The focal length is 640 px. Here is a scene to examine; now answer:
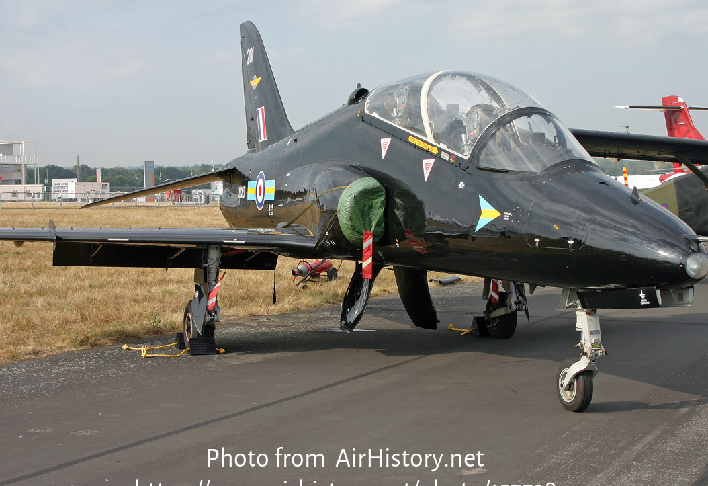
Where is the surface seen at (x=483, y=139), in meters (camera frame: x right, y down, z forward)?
(1.27, -1.01, 6.32)

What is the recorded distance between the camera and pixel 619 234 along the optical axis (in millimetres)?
4974

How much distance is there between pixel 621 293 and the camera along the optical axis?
5.14 metres

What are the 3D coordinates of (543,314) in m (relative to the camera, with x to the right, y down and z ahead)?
(3.31, 1.26, 11.31)

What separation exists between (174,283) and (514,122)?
11.1 meters

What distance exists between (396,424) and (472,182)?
8.03 ft

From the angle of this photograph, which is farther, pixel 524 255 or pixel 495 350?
pixel 495 350

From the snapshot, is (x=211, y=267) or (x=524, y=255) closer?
(x=524, y=255)

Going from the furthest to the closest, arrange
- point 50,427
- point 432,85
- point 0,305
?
point 0,305
point 432,85
point 50,427

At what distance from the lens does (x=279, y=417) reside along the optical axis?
216 inches

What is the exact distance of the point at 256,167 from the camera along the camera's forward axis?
11.1 m

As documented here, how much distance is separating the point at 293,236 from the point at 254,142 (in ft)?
20.4

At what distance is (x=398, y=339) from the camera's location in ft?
30.3

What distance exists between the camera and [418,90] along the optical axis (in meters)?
7.25

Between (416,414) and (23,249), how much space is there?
21.4 meters

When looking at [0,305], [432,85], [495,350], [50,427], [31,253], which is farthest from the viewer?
[31,253]

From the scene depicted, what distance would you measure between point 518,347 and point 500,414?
3129 millimetres

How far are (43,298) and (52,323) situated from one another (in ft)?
10.1

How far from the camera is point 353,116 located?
836 cm

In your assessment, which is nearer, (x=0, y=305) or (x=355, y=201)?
(x=355, y=201)

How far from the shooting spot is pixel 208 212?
56159mm

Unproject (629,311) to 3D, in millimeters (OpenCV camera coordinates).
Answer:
(4990, 1240, 11703)

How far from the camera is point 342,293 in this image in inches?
536
